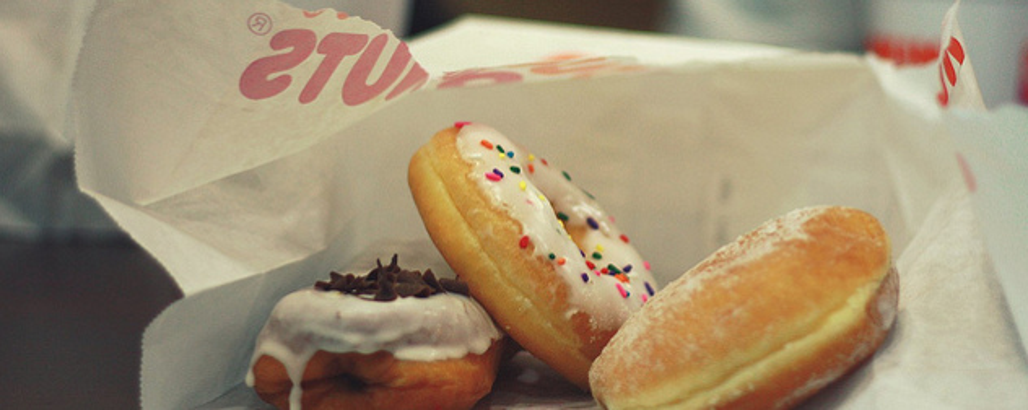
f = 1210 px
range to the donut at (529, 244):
37.8 cm
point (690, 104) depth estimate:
53.4 cm
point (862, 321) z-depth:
31.9 cm
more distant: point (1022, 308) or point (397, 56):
point (397, 56)
